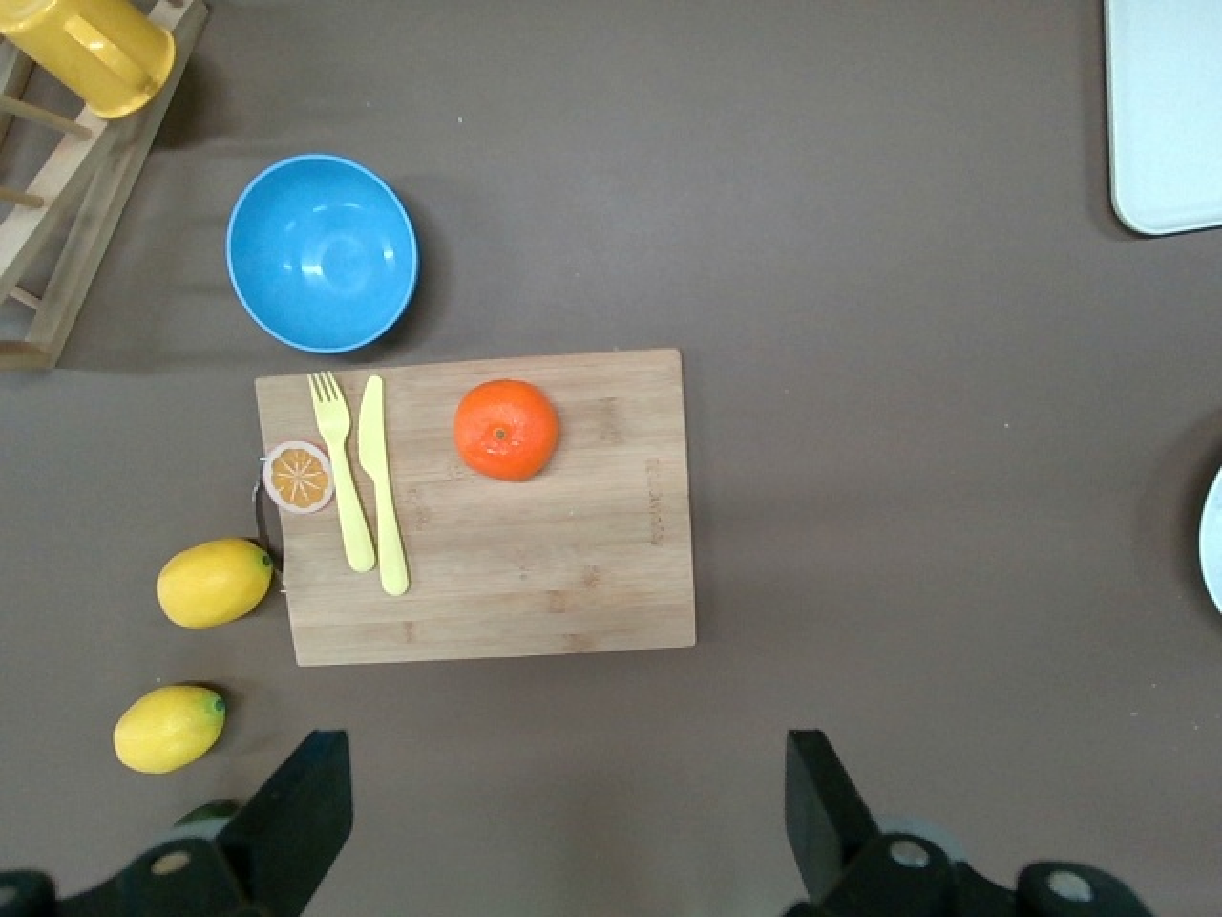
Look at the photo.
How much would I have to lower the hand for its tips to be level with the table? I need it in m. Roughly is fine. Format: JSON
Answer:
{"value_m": 0.43}
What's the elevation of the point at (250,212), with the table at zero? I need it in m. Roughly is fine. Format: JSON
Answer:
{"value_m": 0.05}
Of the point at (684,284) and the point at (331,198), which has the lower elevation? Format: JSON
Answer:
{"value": "point at (684,284)"}
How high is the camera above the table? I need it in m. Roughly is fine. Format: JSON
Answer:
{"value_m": 0.58}
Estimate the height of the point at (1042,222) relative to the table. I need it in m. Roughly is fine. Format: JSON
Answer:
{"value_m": 0.00}
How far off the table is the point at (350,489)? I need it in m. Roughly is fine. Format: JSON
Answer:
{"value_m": 0.02}
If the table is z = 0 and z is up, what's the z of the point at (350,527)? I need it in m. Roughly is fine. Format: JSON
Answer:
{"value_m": 0.02}
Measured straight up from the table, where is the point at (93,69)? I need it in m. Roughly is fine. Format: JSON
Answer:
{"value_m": 0.10}
